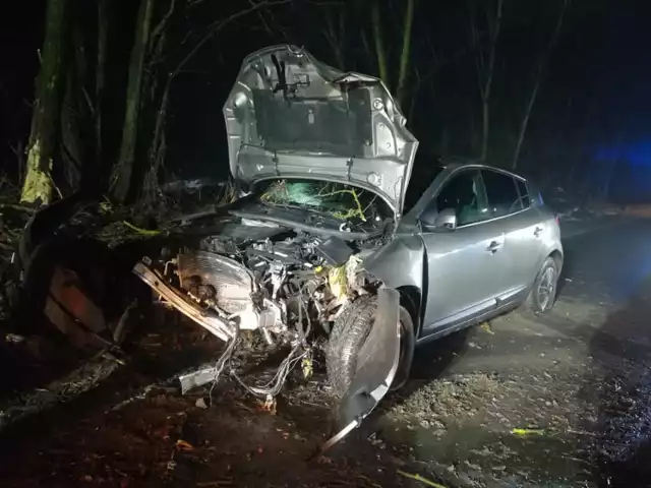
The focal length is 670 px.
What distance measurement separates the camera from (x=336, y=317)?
507 centimetres

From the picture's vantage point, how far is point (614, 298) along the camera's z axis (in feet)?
28.5

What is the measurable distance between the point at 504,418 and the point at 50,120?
705 centimetres

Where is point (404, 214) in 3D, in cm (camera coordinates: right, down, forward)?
(63, -24, 534)

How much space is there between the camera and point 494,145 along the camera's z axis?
71.4 feet

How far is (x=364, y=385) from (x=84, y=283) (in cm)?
237

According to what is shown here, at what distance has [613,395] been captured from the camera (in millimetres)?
5551

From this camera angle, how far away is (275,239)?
5.33 metres

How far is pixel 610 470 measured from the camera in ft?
14.4

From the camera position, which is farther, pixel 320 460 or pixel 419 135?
pixel 419 135

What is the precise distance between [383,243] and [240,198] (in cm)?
167

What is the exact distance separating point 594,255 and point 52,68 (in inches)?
353

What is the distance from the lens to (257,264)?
16.2ft

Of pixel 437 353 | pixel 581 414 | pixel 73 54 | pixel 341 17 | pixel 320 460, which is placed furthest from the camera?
pixel 341 17

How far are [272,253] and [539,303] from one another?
3810 millimetres

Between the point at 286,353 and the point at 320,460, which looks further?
the point at 286,353

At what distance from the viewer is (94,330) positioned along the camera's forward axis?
210 inches

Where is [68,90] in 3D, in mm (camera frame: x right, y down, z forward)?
(-3811, -2272, 9953)

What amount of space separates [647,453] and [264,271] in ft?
9.70

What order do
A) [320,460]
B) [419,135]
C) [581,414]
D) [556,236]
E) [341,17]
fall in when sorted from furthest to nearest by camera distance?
[419,135]
[341,17]
[556,236]
[581,414]
[320,460]

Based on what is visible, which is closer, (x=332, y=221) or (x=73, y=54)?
(x=332, y=221)

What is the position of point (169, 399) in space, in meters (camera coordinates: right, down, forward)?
(-1.15, 1.14, 4.95)

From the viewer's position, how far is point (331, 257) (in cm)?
490
